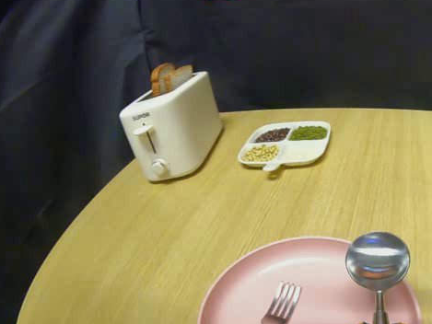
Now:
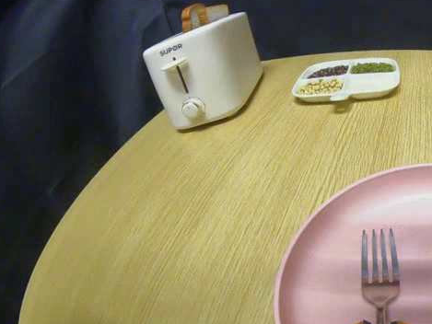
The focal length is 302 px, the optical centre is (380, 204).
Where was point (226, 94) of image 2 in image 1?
[186, 156]
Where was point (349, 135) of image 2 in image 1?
[273, 202]
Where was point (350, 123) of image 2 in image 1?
[277, 190]
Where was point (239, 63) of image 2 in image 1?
[197, 129]
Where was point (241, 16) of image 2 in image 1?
[203, 77]
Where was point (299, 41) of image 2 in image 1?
[260, 92]
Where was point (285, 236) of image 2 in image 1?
[215, 281]
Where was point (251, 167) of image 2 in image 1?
[200, 224]
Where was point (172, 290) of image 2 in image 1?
[142, 311]
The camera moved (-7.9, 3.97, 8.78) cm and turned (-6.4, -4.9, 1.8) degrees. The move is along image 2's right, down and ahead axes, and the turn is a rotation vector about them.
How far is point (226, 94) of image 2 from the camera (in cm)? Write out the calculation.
Match in image 1: (186, 156)
Lens distortion: too large to triangulate
Estimated depth ~ 33.9 cm
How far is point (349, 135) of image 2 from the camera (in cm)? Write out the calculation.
Match in image 1: (273, 202)
Lens distortion: too large to triangulate
Estimated depth ~ 31.3 cm
